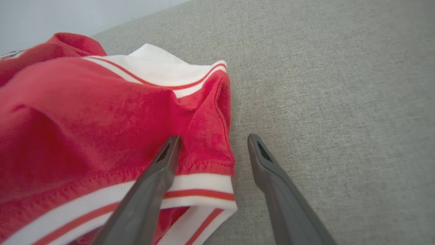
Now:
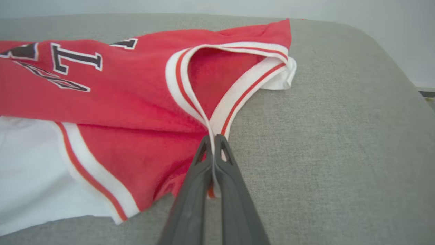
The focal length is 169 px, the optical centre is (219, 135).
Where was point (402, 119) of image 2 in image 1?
out of view
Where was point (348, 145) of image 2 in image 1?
out of view
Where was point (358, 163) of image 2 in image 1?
out of view
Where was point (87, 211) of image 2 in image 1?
out of view
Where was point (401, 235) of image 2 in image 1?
out of view
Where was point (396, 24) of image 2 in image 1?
out of view
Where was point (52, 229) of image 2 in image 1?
out of view
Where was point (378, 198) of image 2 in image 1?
out of view
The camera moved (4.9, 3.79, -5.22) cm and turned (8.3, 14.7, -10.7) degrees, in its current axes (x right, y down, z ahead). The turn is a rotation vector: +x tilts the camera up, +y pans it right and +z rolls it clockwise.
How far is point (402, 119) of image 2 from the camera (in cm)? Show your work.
Same point in image 1: out of view, so can't triangulate
Estimated depth ≈ 18.9 cm
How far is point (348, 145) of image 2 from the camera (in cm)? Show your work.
Same point in image 1: out of view, so can't triangulate
Estimated depth ≈ 16.5 cm
